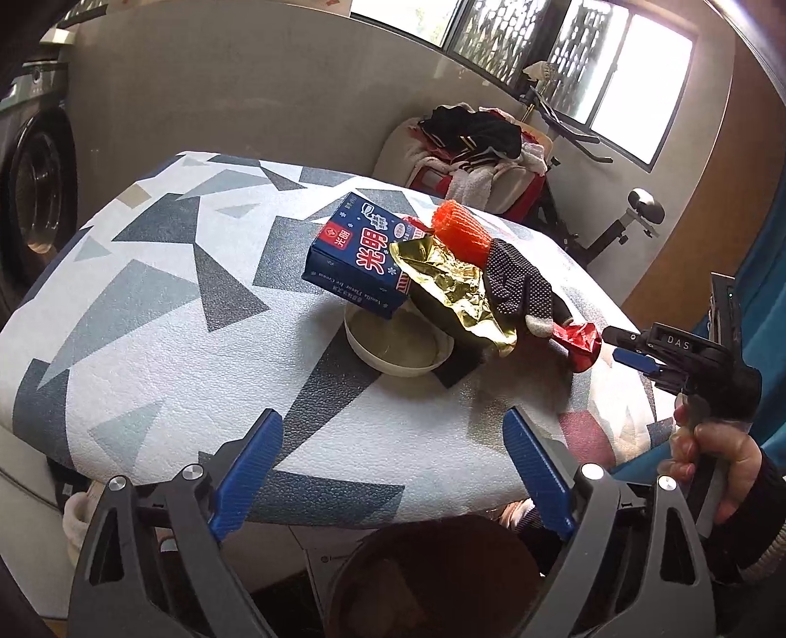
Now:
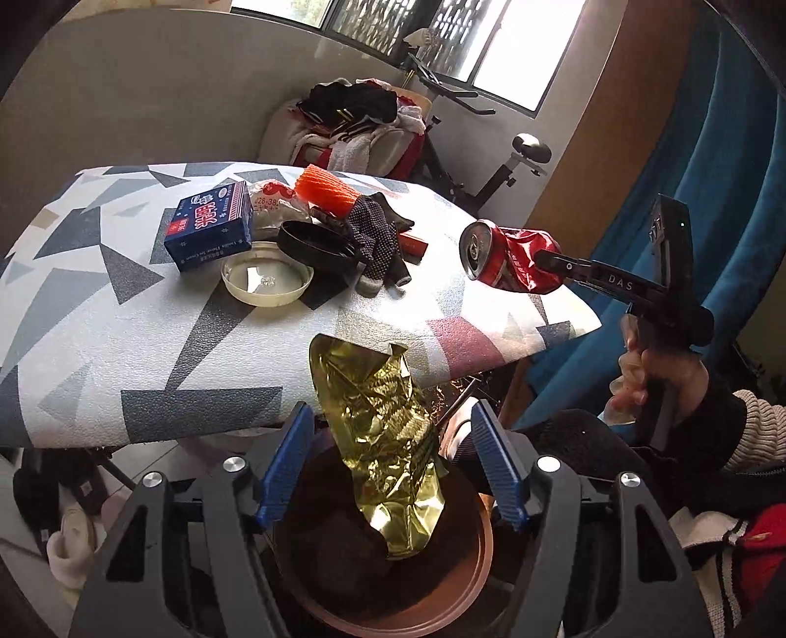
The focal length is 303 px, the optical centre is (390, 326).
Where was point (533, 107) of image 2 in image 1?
[649, 160]
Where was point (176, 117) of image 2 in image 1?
[291, 115]
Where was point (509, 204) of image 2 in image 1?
[619, 263]
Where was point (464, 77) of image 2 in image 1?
[583, 119]
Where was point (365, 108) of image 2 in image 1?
[489, 139]
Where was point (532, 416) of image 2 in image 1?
hidden
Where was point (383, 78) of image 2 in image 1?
[505, 109]
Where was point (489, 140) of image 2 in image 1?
[605, 190]
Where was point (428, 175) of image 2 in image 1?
[543, 219]
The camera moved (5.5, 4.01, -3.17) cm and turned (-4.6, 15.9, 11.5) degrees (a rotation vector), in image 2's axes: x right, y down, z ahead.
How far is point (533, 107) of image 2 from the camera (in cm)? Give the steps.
In image 1: (649, 160)
Lens distortion: too large to triangulate
Depth ≈ 129.1 cm
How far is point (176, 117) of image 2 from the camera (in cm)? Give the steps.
In image 1: (291, 115)
Lens distortion: too large to triangulate
Depth ≈ 69.5 cm
